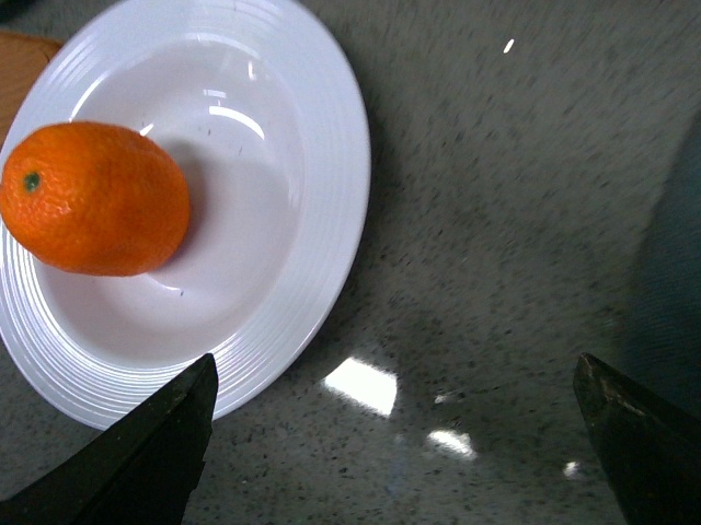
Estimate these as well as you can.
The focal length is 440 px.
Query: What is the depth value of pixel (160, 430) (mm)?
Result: 75 millimetres.
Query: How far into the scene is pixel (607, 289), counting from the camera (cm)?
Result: 16.4 centimetres.
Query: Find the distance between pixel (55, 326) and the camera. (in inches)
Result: About 8.3 inches.
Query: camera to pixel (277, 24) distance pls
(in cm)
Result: 19.3 centimetres, roughly.
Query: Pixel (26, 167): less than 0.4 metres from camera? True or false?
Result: True
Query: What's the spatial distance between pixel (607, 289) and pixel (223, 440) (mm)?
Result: Just about 185 millimetres.
